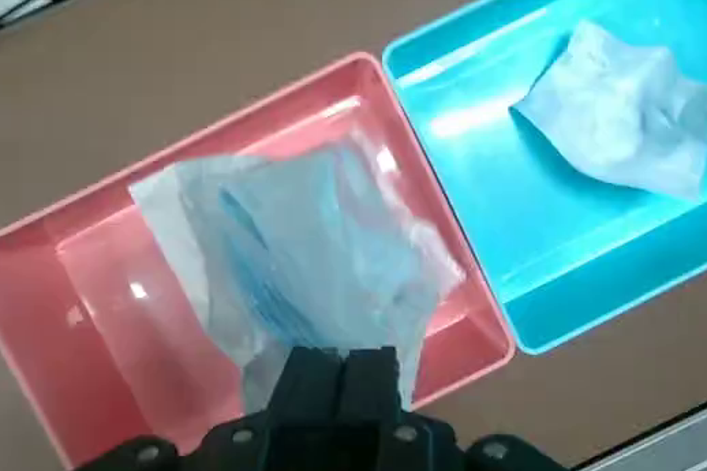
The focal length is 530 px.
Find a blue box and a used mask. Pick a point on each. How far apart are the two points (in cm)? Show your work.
Blue box: pixel (576, 251), depth ≈ 47.0 cm
Used mask: pixel (617, 109), depth ≈ 45.5 cm
Difference in the image plane ≈ 12.8 cm
Depth difference = 47.0 - 45.5 = 1.5 cm
Distance = sqrt(difference in the image plane^2 + depth difference^2) = sqrt(12.8^2 + 1.5^2) = 12.9 cm
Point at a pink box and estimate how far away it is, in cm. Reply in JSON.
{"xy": [100, 326], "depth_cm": 45.9}
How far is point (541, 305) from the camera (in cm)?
43.7
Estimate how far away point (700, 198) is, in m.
0.473
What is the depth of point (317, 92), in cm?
39.2
